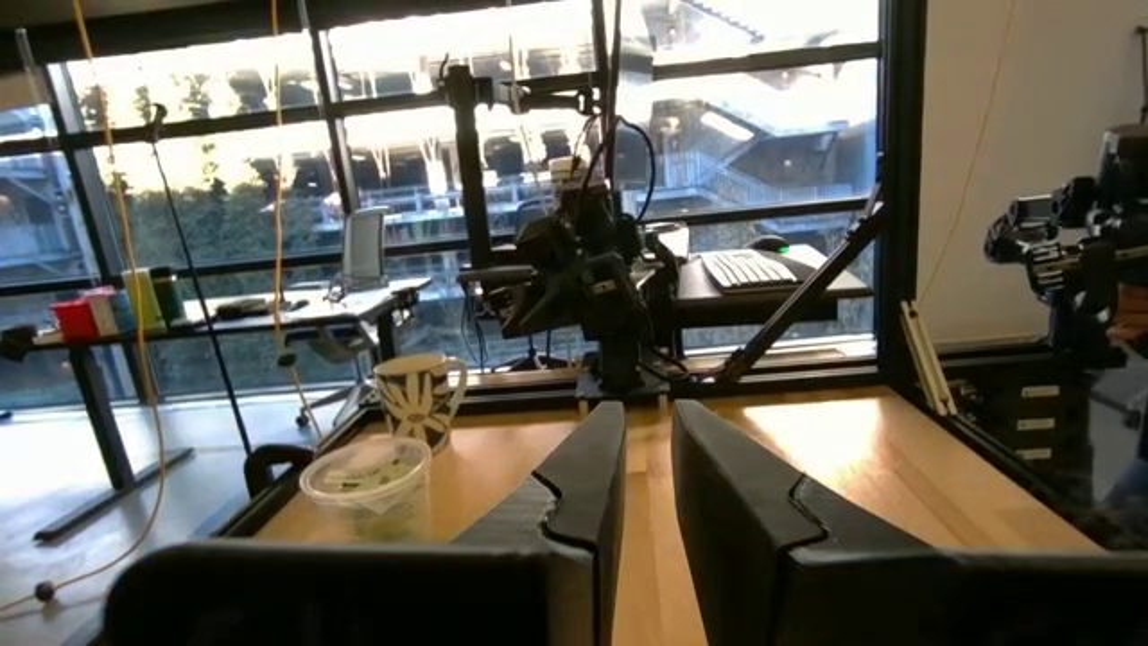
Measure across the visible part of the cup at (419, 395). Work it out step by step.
True size ~ 10.2 cm
Endpoints: (378, 382), (456, 408)
Size in pixels = sqrt((456 - 378)**2 + (408 - 382)**2) = 82 px
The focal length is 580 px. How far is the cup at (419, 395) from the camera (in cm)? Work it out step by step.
Distance = focal length * true size / size in pixels = 580 * 10.2 / 82 = 72.1 cm
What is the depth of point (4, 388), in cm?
352.1
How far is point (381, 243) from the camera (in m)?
2.911
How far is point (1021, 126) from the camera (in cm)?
215.3
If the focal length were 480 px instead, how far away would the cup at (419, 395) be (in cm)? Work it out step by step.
Distance = focal length * true size / size in pixels = 480 * 10.2 / 82 = 59.7 cm
